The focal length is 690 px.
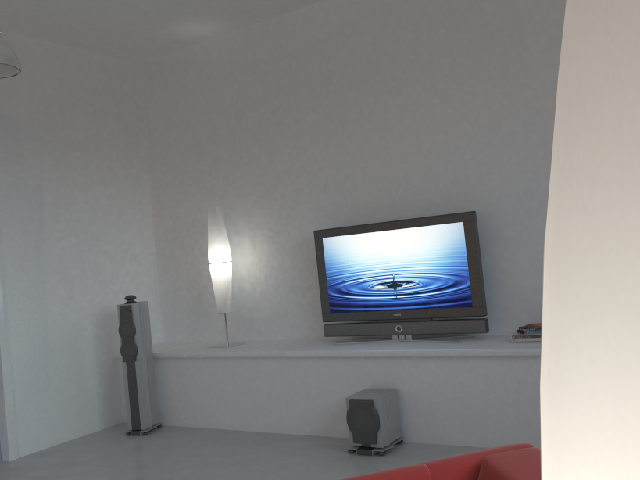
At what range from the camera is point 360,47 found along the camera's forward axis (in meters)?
5.66

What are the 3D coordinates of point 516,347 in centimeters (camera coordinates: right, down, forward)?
(126, 69, 449)

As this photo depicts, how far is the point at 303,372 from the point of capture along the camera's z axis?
5356 millimetres

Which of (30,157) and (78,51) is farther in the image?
(78,51)

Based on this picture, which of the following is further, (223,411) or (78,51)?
(78,51)

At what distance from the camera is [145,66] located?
697 cm

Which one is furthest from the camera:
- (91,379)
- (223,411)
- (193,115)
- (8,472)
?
(193,115)

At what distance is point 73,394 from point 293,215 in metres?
2.46

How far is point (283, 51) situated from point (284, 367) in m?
2.73

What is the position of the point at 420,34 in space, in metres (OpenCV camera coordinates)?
(0.78, -1.60, 5.38)

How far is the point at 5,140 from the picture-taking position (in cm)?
567

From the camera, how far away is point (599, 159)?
0.32 meters

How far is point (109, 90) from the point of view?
21.9ft

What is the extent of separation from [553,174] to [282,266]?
581cm

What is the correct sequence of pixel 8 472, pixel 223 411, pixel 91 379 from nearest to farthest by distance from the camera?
1. pixel 8 472
2. pixel 223 411
3. pixel 91 379

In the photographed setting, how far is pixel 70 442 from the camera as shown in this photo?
5.88 metres

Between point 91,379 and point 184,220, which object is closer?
point 91,379

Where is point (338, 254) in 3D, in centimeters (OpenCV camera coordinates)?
(15, 12, 556)

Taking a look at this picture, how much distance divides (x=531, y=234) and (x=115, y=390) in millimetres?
3954

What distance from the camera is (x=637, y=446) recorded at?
29 centimetres

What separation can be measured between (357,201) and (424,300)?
3.46ft

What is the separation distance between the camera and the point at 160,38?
20.8ft

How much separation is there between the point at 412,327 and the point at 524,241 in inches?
40.7
